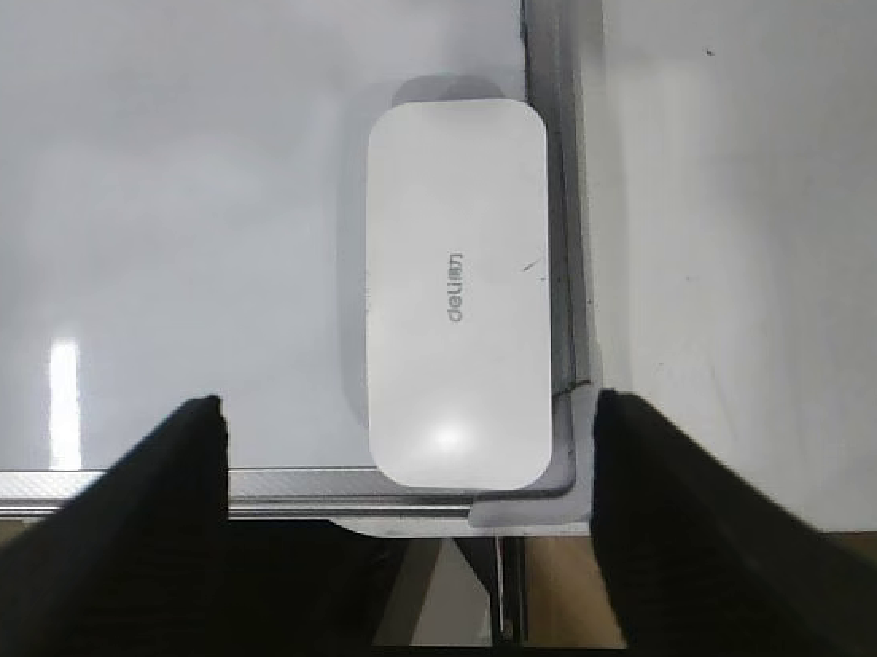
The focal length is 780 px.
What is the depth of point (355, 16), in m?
0.317
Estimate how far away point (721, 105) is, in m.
0.297
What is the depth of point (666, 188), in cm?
29.8
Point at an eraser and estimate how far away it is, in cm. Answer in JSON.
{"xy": [457, 338], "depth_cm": 26.6}
